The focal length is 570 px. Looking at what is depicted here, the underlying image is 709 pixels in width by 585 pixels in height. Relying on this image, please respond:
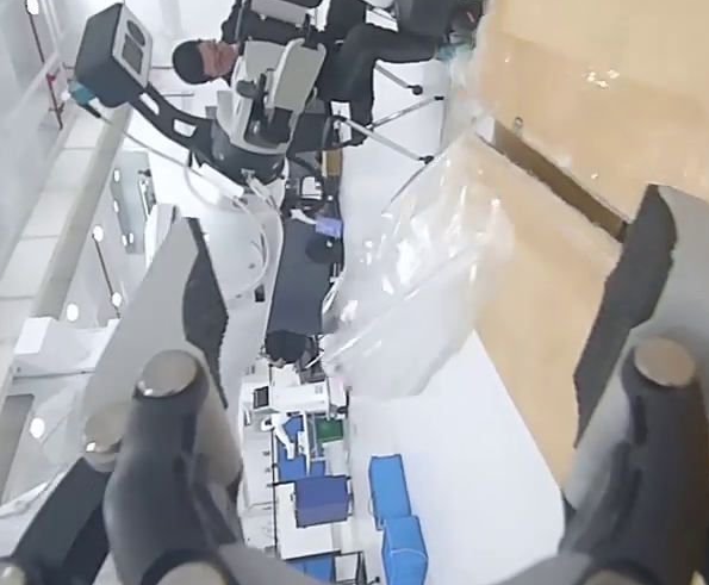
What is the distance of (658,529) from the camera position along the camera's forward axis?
6.2 centimetres

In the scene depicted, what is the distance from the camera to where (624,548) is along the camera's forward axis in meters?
0.06

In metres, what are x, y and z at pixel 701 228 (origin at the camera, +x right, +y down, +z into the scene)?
(0.057, -0.010, 0.087)

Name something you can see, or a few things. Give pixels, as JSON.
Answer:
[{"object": "plastic bag", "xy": [402, 294]}]

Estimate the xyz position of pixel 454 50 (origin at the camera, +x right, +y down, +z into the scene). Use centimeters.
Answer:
(37.7, -94.7, 215.0)

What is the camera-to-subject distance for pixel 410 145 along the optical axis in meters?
3.10

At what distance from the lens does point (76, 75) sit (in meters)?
0.36

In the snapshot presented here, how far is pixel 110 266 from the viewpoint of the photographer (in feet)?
22.00

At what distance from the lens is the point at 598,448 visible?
0.08m

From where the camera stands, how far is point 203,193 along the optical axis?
452 millimetres

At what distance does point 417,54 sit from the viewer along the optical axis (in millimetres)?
2155
